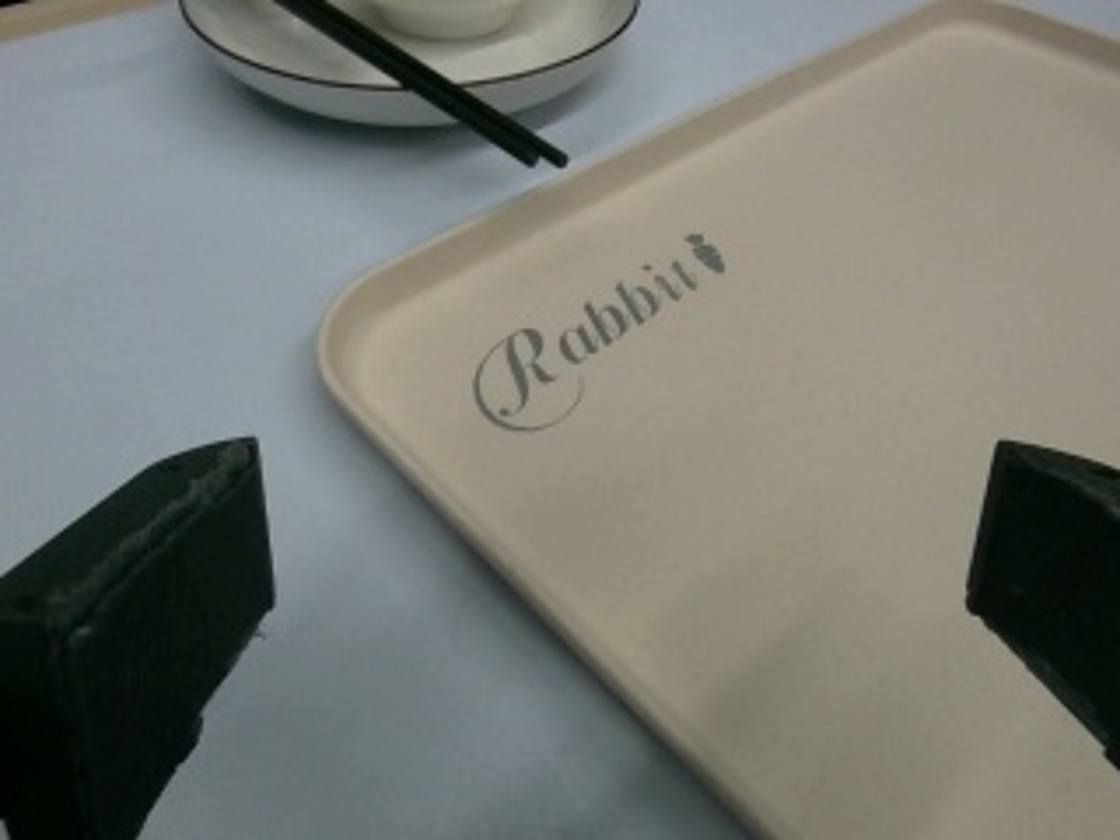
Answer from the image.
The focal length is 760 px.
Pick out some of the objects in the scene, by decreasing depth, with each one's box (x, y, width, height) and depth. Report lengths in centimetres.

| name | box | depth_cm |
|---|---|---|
| white plate | [178, 0, 462, 126] | 31.9 |
| black chopstick | [276, 0, 291, 168] | 24.2 |

